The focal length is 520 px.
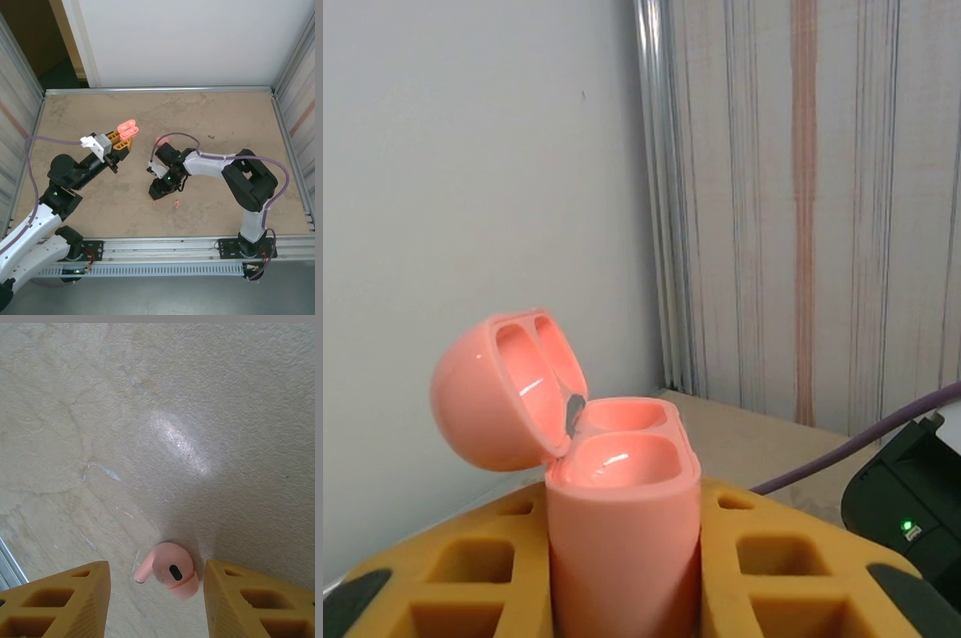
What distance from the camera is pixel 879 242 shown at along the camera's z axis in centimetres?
73.2

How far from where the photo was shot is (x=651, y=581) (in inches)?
2.46

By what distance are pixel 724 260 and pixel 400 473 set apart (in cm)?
60.0

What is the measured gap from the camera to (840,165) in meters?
0.737

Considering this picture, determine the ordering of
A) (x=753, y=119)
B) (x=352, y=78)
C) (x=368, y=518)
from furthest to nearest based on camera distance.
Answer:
(x=753, y=119) → (x=368, y=518) → (x=352, y=78)

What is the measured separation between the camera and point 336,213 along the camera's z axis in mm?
582

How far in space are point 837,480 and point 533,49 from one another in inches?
28.86

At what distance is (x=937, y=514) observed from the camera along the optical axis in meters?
0.216

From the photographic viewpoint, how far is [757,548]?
0.070 metres

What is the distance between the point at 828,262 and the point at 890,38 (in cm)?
30.0

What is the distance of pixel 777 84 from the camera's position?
76.2 centimetres

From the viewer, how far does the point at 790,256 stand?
2.690 ft

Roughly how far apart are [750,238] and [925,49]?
0.338m

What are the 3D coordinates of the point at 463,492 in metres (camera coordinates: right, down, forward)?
(-0.270, 0.262, 0.770)

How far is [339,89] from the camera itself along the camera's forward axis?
0.565 meters

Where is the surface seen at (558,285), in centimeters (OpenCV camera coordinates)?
(-13.8, -5.6, 85.5)

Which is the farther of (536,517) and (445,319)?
(445,319)

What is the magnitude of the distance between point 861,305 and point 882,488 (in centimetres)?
57.5

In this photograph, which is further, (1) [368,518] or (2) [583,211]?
(2) [583,211]

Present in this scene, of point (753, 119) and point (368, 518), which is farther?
point (753, 119)

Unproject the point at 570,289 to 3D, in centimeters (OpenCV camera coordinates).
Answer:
(-12.1, -5.1, 87.4)

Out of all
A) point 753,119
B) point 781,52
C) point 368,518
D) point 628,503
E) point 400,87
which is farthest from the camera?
point 753,119

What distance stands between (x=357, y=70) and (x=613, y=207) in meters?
0.454
